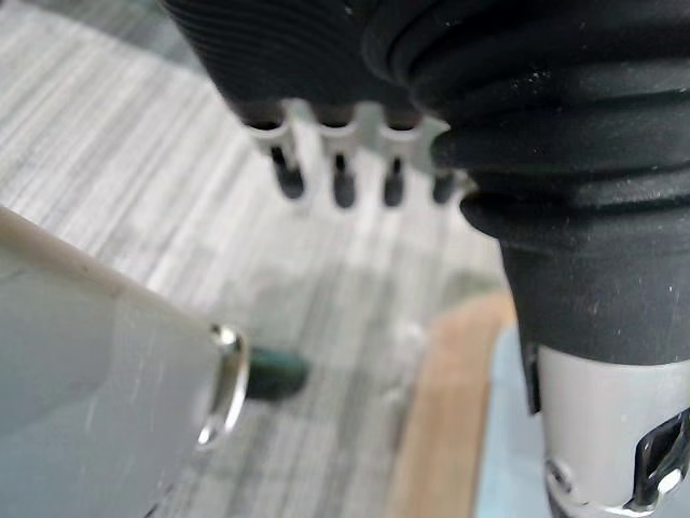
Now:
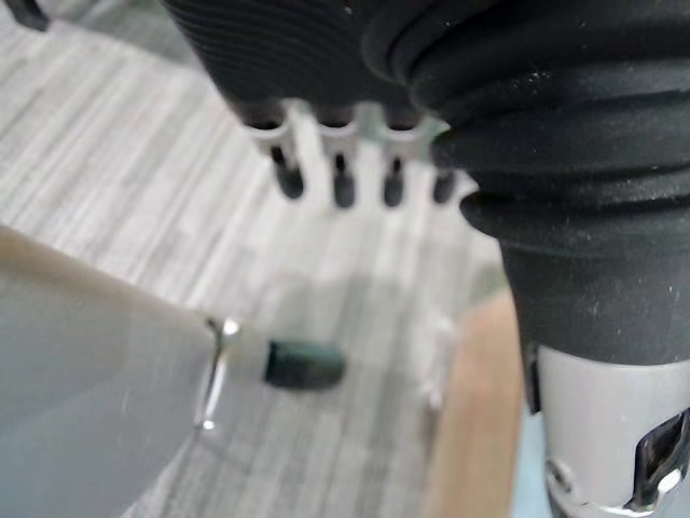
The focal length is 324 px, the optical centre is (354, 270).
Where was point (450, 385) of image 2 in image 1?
[417, 394]
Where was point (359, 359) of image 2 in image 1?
[323, 366]
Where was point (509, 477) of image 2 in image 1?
[470, 494]
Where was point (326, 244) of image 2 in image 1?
[292, 244]
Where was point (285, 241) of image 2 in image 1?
[248, 240]
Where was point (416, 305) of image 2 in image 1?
[385, 310]
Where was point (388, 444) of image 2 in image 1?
[351, 456]
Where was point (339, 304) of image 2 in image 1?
[304, 308]
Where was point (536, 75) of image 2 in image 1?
on the gripper
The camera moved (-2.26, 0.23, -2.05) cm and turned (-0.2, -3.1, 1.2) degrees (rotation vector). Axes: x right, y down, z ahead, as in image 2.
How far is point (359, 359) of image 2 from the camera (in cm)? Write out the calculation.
Same point in image 1: (323, 366)
Lens distortion: small
Corrected for the turn = (323, 366) rotated by (0.2, 3.1, -1.2) degrees = (343, 365)
Parallax in x = 343 - 359 = -16 px
Pixels from centre = 343 - 354 = -11 px
Depth = (focal length · move right - pixels from centre · move ahead) / parallax = (324 · (-2.26) - (-11) · (-2.05)) / (-16) = (-732.24 - 22.55) / (-16) = -754.79 / (-16) = 47.2 cm
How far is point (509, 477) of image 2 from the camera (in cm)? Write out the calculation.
Same point in image 1: (470, 494)
Lens distortion: small
Corrected for the turn = (470, 494) rotated by (0.2, 3.1, -1.2) degrees = (495, 494)
Parallax in y = 494 - 477 = 17 px
Pixels from centre = 494 - 270 = 224 px
Depth = (focal length · move down - pixels from centre · move ahead) / parallax = (324 · 0.23 - 224 · (-2.05)) / 17 = (74.52 - (-459.2)) / 17 = 533.72 / 17 = 31.4 cm
